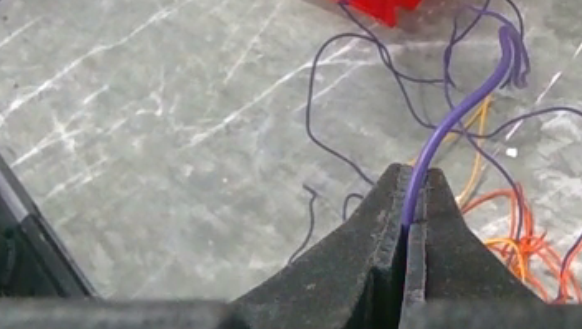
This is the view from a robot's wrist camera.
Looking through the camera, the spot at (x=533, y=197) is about 418 mm away.
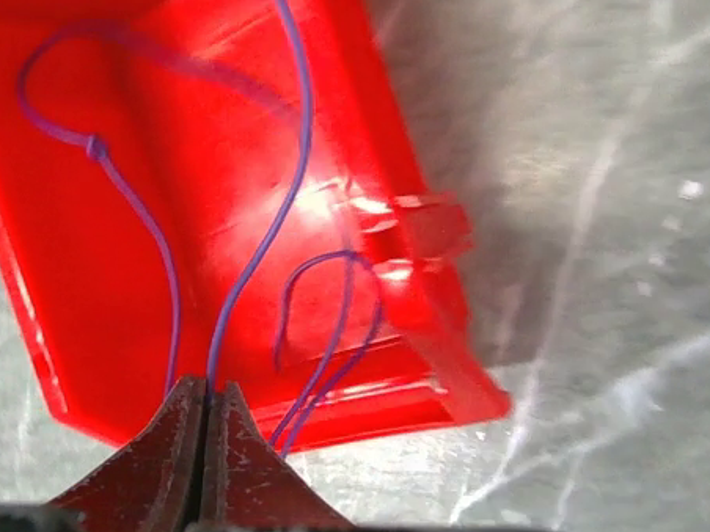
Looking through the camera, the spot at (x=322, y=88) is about 155 mm away.
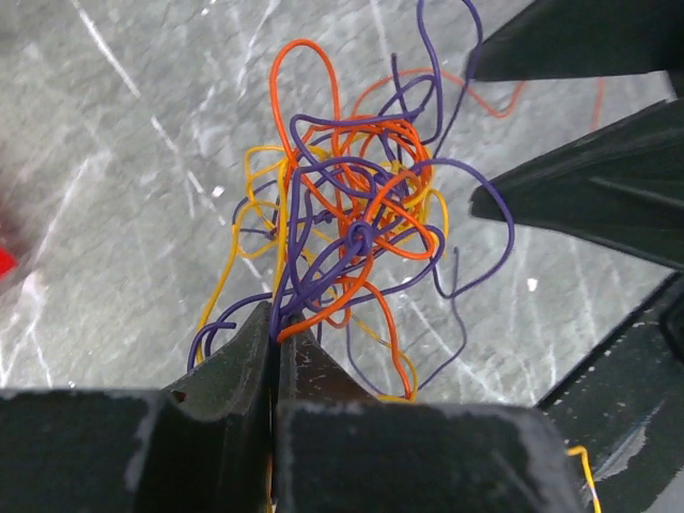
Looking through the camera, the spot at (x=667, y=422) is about 393 mm away.
